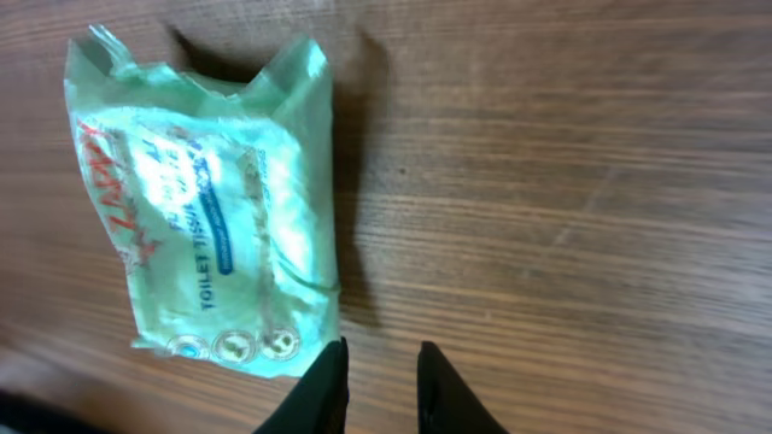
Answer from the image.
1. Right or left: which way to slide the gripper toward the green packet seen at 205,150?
The answer is left.
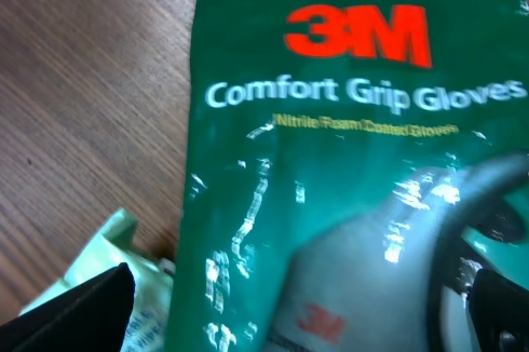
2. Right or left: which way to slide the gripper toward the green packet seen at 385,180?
The answer is right.
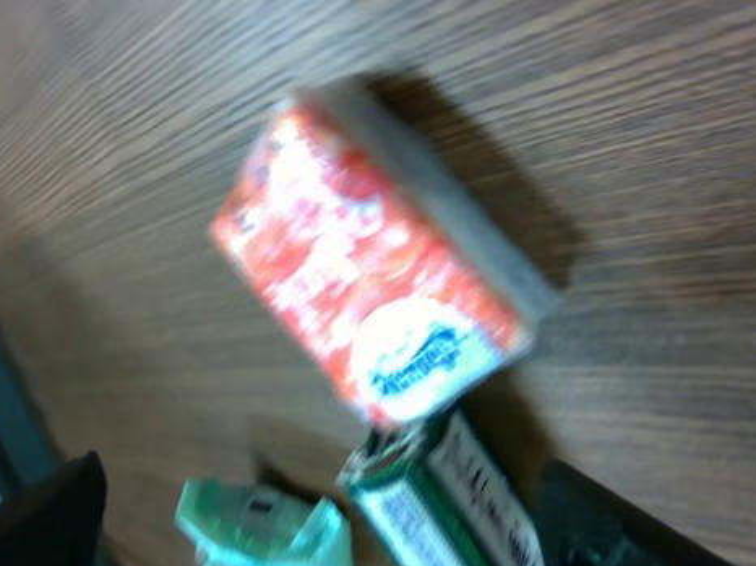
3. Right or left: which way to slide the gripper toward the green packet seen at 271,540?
The answer is left.
